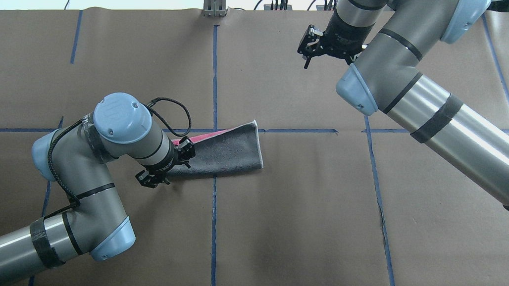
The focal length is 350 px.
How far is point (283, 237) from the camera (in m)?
0.800
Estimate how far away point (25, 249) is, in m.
0.507
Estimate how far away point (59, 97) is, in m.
0.928
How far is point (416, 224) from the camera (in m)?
0.817
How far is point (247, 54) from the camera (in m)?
0.982
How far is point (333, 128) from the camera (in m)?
0.900
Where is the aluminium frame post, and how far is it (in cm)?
(214, 5), 99.2 cm
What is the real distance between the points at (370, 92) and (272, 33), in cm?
58.3
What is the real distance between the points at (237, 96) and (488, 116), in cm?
66.9
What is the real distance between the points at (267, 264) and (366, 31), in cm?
51.1
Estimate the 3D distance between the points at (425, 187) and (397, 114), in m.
0.432
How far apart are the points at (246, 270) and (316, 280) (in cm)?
15.6
